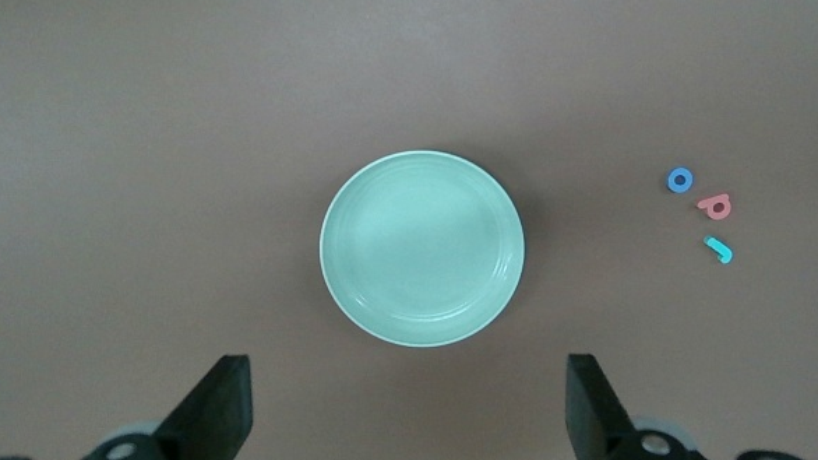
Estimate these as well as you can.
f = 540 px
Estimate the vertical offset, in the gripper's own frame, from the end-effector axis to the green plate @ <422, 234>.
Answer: Down: 4.2 centimeters.
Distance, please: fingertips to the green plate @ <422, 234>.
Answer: 37.8 centimeters.
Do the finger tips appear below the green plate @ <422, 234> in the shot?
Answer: Yes.
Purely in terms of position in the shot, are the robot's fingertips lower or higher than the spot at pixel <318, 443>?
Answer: Higher.
